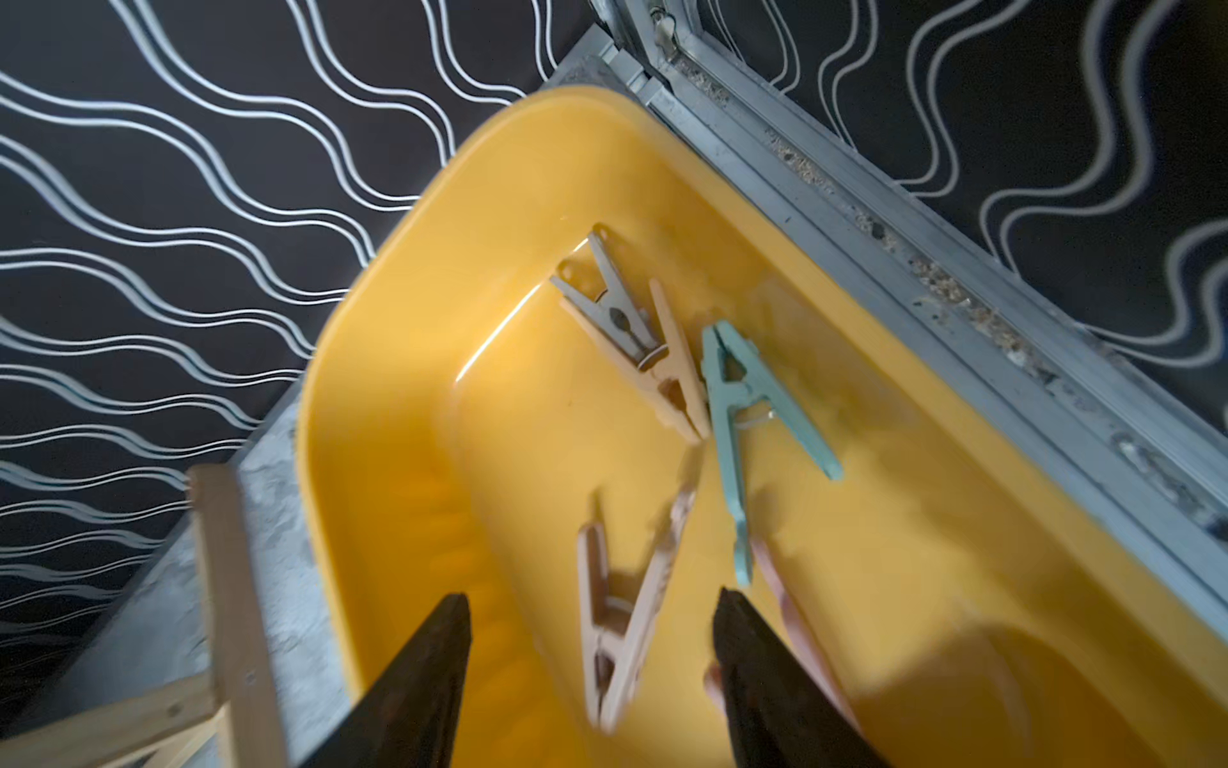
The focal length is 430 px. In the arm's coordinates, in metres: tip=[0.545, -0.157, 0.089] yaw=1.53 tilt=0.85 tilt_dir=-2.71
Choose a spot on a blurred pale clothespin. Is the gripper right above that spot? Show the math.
Blurred pale clothespin: at (648, 603)
Going straight down, the gripper lands at: (680, 582)
Offset right in the picture ≈ -0.009 m
Offset up in the picture ≈ -0.005 m
Picture right, in the arm's axes = (cos(yaw), sin(yaw)) = (cos(1.53), sin(1.53)) = (0.041, 0.999)
Picture up, in the arm's axes = (-sin(yaw), cos(yaw)) = (-0.999, 0.041)
Move = offset right * picture right + offset up * picture up = -0.009 * (0.041, 0.999) + (-0.005) * (-0.999, 0.041) = (0.005, -0.009) m
Goal = tip + move = (0.545, -0.157) + (0.005, -0.009) = (0.550, -0.166) m
Length of the move = sqrt(0.005^2 + (-0.009)^2) = 0.010 m
Lined up (within 0.02 m)? 0.010 < 0.02, so yes
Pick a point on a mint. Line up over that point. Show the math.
Mint: at (739, 392)
Going straight down, the gripper lands at: (680, 582)
Offset right in the picture ≈ 0.026 m
Offset up in the picture ≈ 0.056 m
Picture right, in the arm's axes = (cos(yaw), sin(yaw)) = (cos(1.53), sin(1.53)) = (0.041, 0.999)
Picture up, in the arm's axes = (-sin(yaw), cos(yaw)) = (-0.999, 0.041)
Move = offset right * picture right + offset up * picture up = 0.026 * (0.041, 0.999) + 0.056 * (-0.999, 0.041) = (-0.055, 0.028) m
Goal = tip + move = (0.545, -0.157) + (-0.055, 0.028) = (0.490, -0.129) m
Length of the move = sqrt((-0.055)^2 + 0.028^2) = 0.062 m
Lined up already (within 0.02 m)? 0.062 >= 0.02, so no
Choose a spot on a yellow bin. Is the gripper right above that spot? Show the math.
Yellow bin: at (373, 372)
Going straight down, the gripper lands at: (680, 582)
Offset right in the picture ≈ -0.115 m
Offset up in the picture ≈ 0.072 m
Picture right, in the arm's axes = (cos(yaw), sin(yaw)) = (cos(1.53), sin(1.53)) = (0.041, 0.999)
Picture up, in the arm's axes = (-sin(yaw), cos(yaw)) = (-0.999, 0.041)
Move = offset right * picture right + offset up * picture up = -0.115 * (0.041, 0.999) + 0.072 * (-0.999, 0.041) = (-0.077, -0.112) m
Goal = tip + move = (0.545, -0.157) + (-0.077, -0.112) = (0.468, -0.269) m
Length of the move = sqrt((-0.077)^2 + (-0.112)^2) = 0.136 m
Lined up (within 0.02 m)? 0.136 >= 0.02, so no
